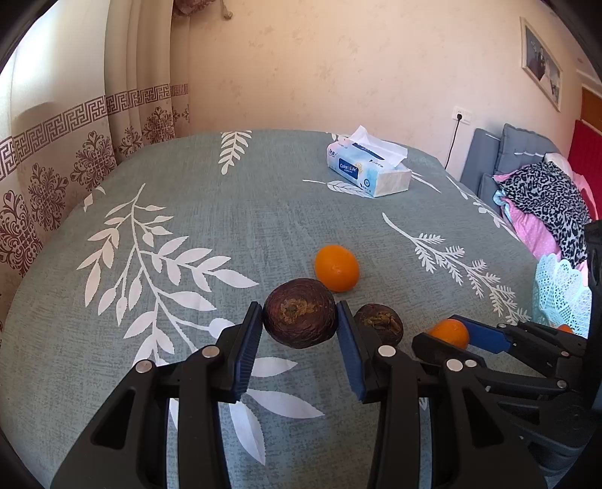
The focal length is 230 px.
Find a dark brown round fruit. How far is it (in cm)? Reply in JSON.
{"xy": [300, 309], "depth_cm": 11.5}
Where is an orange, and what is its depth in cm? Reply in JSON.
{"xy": [337, 269], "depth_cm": 18.9}
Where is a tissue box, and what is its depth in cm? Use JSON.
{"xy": [354, 162], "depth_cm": 33.7}
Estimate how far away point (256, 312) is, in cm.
11.2
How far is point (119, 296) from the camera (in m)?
0.167
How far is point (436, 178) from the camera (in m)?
0.433
